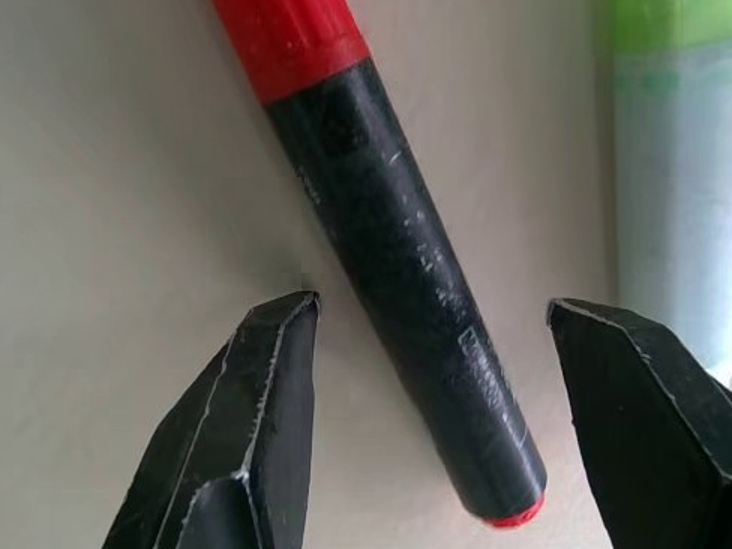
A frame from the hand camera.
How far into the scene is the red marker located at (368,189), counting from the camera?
Looks like 8.8cm.
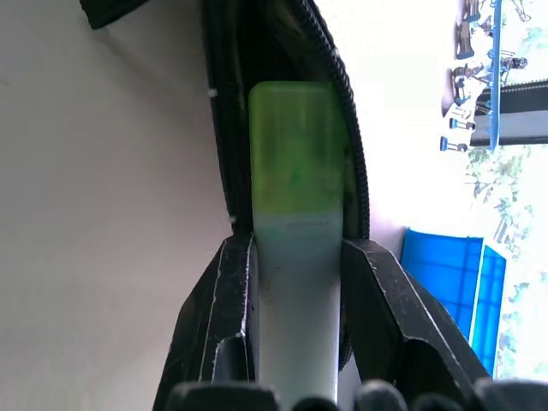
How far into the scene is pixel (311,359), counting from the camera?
Looks like 9.8cm.
